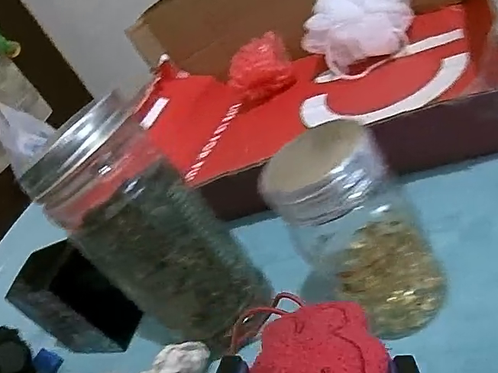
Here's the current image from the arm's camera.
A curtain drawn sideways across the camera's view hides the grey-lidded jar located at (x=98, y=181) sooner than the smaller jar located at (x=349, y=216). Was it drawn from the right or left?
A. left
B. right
A.
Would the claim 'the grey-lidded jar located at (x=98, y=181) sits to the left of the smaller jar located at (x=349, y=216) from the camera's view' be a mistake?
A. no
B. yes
A.
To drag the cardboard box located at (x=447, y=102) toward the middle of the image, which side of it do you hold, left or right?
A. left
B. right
A.
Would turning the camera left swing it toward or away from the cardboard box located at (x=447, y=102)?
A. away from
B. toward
A.
